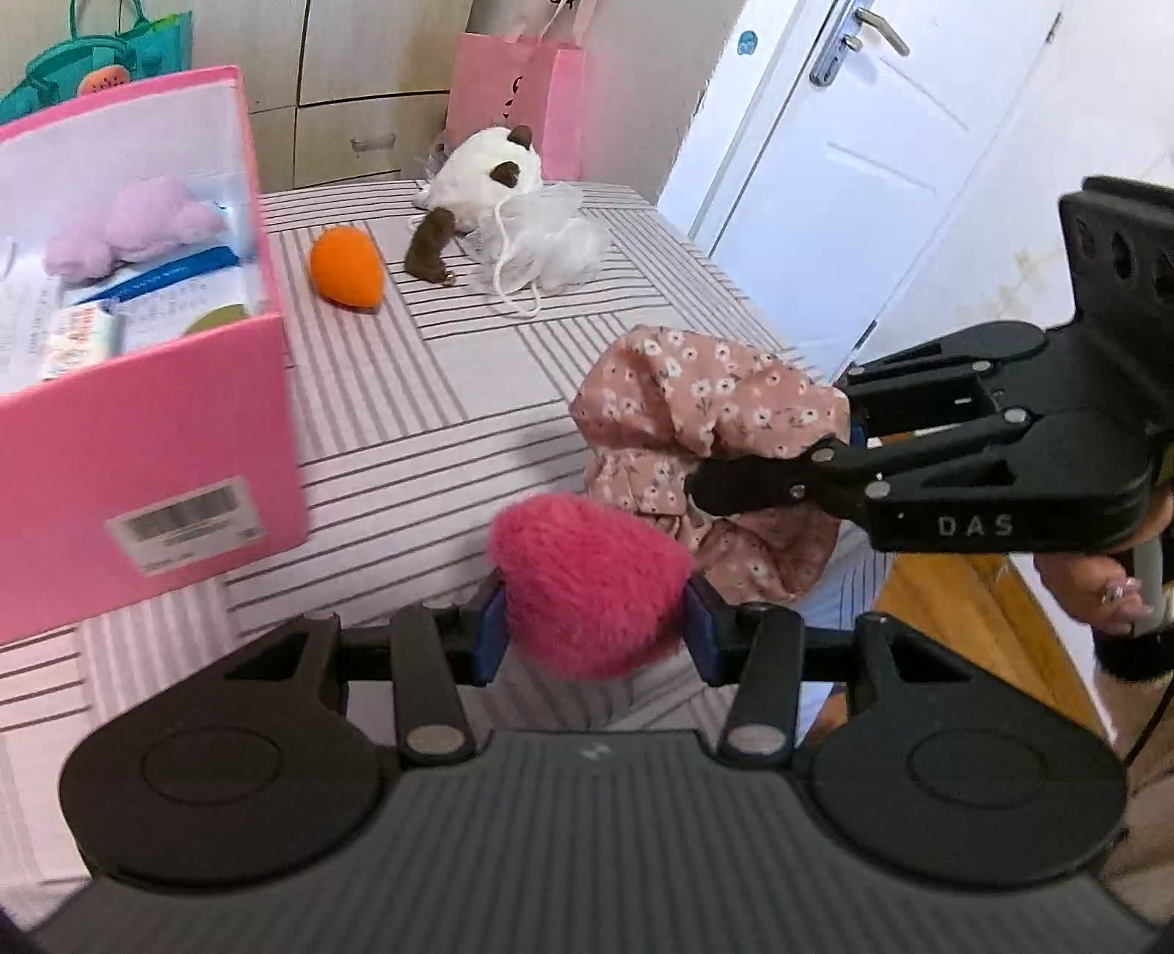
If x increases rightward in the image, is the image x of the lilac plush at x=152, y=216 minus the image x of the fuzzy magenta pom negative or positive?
negative
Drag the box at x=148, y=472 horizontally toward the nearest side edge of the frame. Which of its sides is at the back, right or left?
right
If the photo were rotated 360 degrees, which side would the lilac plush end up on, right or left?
left
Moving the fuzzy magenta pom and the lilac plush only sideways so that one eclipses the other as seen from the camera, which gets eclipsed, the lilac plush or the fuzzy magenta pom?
the lilac plush
